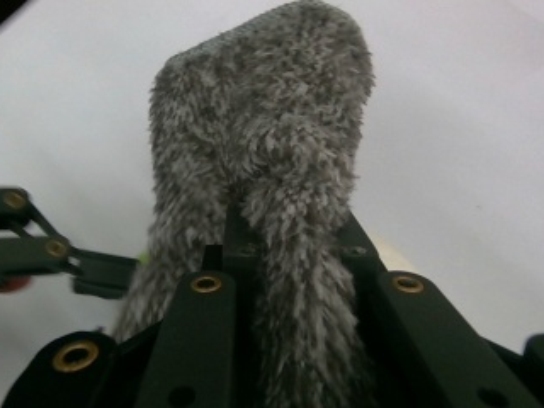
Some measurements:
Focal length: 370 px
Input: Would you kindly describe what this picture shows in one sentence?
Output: A mechanical gripper is holding a fluffy grey cloth in front of a plain, pale surface.
Input: How much is the distance from the surface at <26, 56> to the grey cloth at <269, 170> in cm? Round it.
Output: 29
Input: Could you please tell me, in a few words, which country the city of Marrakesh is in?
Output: It is in Morocco
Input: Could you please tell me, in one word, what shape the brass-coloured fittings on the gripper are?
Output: Round
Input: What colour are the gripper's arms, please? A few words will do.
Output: Black or very dark
